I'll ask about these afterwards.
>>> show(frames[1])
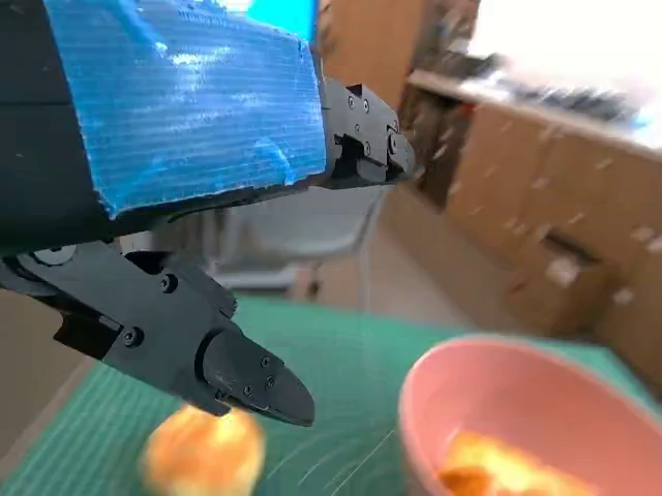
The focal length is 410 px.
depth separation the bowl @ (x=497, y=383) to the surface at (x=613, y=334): 51.7 inches
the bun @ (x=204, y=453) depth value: 10.4 inches
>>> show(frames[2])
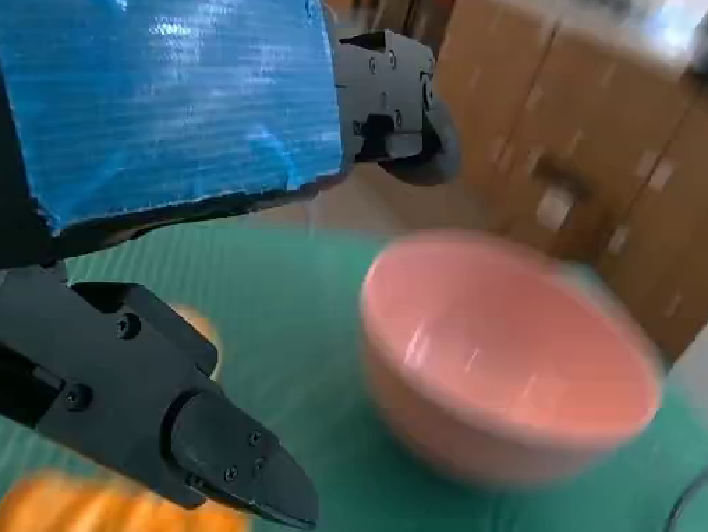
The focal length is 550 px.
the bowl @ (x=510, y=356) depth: 16.3 inches
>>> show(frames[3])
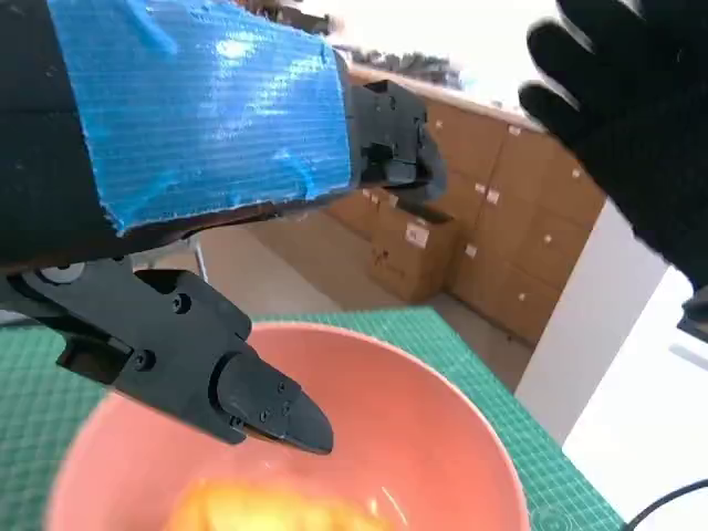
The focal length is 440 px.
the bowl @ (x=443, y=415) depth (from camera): 10.3 inches
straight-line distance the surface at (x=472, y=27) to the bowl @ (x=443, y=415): 89.1 inches
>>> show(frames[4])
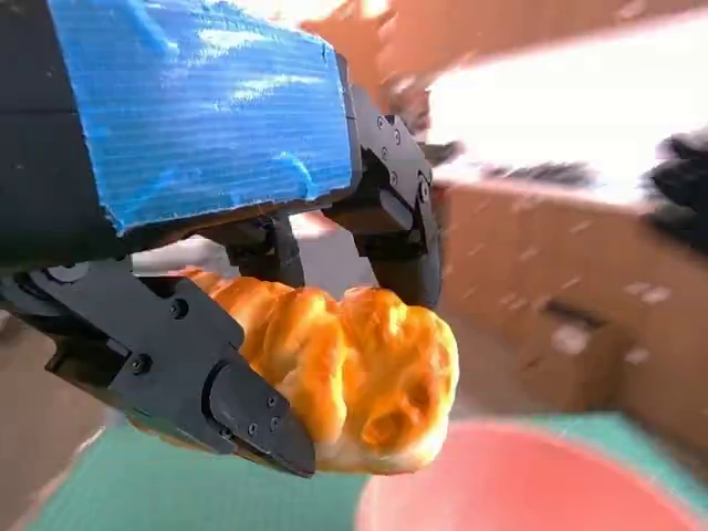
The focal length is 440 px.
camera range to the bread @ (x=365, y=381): 5.4 inches
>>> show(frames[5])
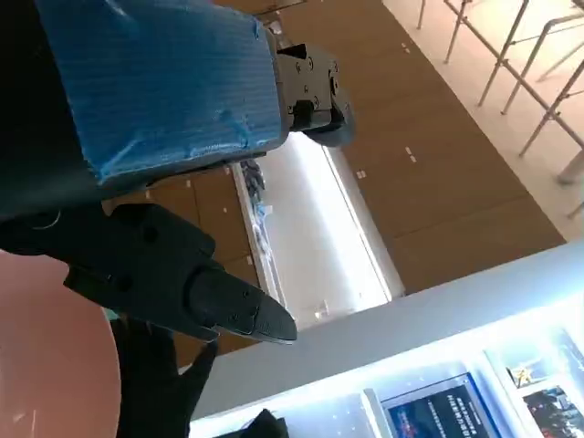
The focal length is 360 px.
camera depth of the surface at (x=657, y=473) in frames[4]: 16.6 inches
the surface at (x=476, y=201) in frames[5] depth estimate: 75.7 inches
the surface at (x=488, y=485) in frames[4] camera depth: 12.3 inches
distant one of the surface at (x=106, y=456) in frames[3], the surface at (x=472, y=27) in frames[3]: The surface at (x=472, y=27) in frames[3]
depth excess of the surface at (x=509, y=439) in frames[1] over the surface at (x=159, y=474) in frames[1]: 2.5 inches
